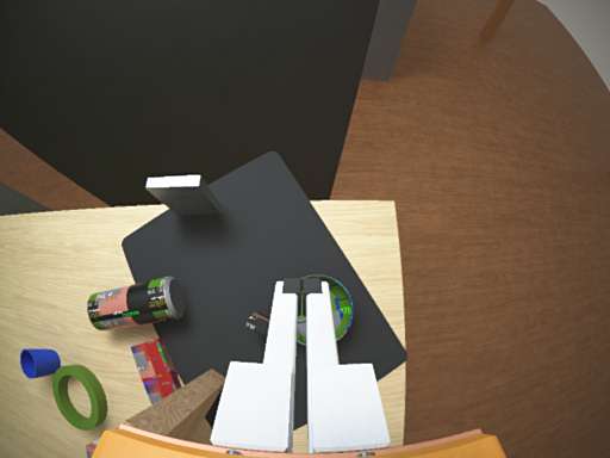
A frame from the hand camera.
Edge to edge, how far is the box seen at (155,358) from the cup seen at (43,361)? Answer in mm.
174 mm
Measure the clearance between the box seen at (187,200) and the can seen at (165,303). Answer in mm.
89 mm
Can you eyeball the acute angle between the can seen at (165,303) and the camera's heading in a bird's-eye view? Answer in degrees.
72°
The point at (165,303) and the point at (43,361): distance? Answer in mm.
263 mm
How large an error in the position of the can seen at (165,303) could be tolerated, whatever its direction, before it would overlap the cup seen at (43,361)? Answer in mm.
136 mm
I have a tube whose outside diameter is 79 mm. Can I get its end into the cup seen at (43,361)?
nope
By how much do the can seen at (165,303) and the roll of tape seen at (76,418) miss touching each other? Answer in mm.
87 mm
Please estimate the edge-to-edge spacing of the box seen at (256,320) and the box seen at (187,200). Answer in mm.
139 mm
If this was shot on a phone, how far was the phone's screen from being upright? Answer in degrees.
74°
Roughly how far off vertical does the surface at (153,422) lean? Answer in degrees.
0°
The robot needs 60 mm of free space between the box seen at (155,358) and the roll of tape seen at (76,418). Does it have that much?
yep
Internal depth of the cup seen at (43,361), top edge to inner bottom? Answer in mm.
59 mm
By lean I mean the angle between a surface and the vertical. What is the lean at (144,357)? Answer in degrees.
90°
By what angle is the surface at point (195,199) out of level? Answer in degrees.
90°
